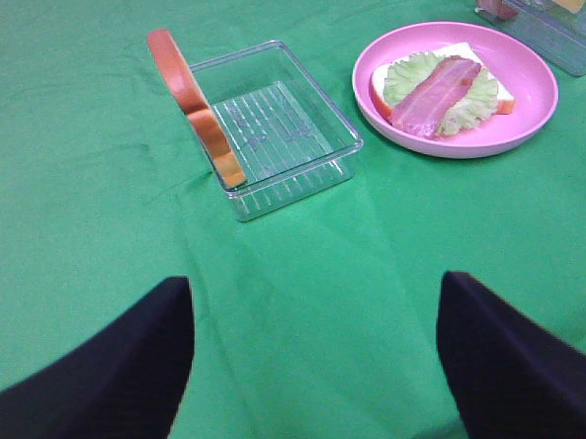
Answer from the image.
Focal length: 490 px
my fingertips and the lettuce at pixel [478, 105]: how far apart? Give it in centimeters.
42.3

